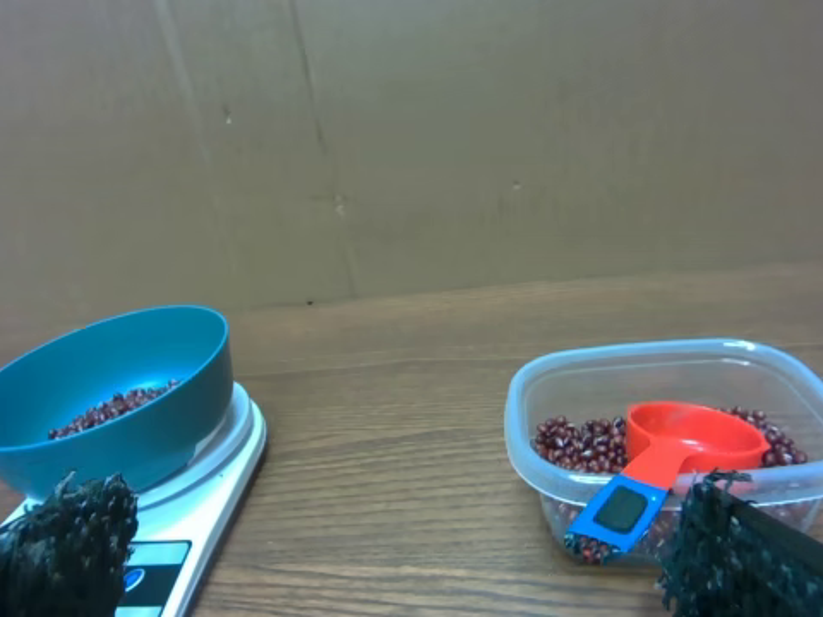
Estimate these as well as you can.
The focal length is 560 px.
Question: How much lateral travel brings the tool tip in line with the red scoop seen at [691, 429]? Measure in millimeters.
Answer: 156 millimeters to the right

Question: What is the depth gap between the gripper fingertips and the red scoop seen at [691, 429], along the approach direction only? Measure in millimeters.
Answer: Approx. 182 millimeters

Question: Horizontally speaking, is the blue bowl seen at [153, 345] right of the tool tip? Answer yes or no.
Answer: No

Question: gripper pushed 200 millimeters where it points... still short of the blue bowl seen at [153, 345]? Answer yes or no.
Answer: Yes

